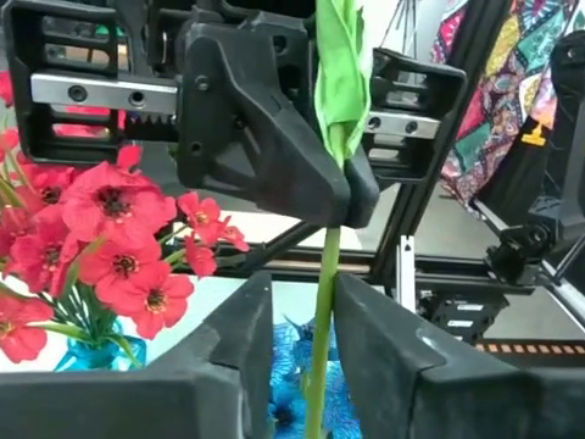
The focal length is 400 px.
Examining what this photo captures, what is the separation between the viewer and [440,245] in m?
2.366

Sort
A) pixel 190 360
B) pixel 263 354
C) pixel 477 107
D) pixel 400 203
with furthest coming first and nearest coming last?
1. pixel 477 107
2. pixel 400 203
3. pixel 263 354
4. pixel 190 360

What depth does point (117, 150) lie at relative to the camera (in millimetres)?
154

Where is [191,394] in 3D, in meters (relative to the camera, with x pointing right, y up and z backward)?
(-0.009, -0.016, -0.034)

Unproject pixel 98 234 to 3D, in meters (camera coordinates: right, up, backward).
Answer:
(-0.072, -0.006, -0.140)

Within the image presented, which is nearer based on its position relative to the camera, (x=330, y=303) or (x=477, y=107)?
(x=330, y=303)

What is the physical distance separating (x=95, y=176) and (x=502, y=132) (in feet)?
9.421

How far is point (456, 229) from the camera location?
8.365 feet

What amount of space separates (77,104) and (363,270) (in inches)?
22.50

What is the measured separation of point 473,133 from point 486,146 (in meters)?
0.178

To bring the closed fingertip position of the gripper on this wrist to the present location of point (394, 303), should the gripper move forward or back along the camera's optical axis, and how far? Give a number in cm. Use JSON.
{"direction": "back", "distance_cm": 2.5}

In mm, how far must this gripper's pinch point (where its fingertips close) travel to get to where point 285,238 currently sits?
468

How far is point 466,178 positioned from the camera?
2.899 metres

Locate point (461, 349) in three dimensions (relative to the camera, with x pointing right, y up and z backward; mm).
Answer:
(27, -21, -66)

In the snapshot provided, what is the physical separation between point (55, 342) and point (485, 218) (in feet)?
8.873

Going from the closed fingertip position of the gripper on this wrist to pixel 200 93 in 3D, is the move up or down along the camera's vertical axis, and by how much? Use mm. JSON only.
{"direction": "up", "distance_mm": 63}

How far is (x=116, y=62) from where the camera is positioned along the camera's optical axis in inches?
5.36

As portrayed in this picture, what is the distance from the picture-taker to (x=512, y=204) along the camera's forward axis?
97.23 inches

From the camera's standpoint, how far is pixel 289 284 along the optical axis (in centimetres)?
59.9

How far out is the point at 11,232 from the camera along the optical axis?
0.161m

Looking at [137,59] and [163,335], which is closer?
[137,59]

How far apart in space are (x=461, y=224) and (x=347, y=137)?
2.715m

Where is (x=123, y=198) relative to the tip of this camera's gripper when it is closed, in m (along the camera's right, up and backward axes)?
(-0.067, 0.028, -0.037)

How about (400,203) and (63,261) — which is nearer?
(63,261)

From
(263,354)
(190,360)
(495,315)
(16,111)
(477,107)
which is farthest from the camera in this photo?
(477,107)

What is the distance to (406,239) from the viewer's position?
1.962ft

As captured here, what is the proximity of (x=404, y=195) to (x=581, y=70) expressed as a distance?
0.264m
